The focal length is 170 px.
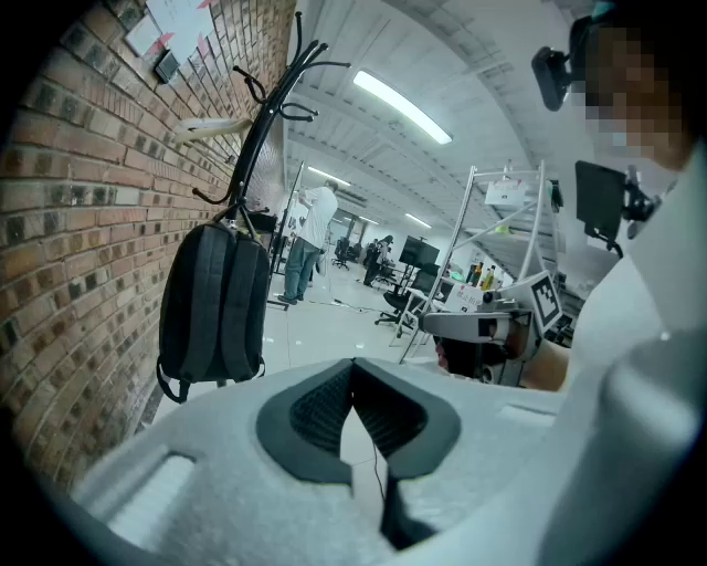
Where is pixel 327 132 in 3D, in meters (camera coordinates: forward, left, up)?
(2.510, 0.498, 2.828)

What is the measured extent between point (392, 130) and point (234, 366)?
3178 mm

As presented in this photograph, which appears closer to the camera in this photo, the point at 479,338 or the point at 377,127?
the point at 479,338

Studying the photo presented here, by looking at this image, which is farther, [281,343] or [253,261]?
[281,343]

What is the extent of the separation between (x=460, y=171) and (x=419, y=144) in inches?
35.78

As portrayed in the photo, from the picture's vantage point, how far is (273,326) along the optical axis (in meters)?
1.598

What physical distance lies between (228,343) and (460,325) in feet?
1.653

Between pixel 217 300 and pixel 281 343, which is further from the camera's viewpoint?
pixel 281 343

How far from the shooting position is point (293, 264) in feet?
6.748

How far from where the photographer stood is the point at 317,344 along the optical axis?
1.582m

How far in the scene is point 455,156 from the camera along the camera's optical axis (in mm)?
2023

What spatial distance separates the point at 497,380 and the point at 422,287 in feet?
8.971

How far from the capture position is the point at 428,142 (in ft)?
6.521

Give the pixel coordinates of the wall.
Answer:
(122, 243)

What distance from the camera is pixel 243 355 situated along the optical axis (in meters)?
0.384

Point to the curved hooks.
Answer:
(268, 116)

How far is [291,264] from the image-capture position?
2059 millimetres

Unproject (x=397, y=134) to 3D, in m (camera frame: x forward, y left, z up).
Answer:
(2.074, -0.679, 2.317)

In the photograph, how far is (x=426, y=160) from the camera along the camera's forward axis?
7.962ft
